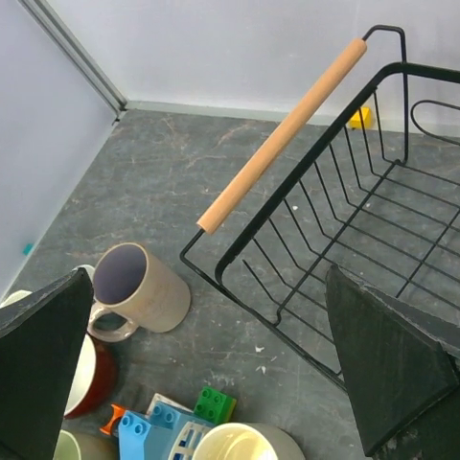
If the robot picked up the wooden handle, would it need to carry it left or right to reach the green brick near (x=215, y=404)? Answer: Left.
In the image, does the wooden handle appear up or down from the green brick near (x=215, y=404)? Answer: Up.
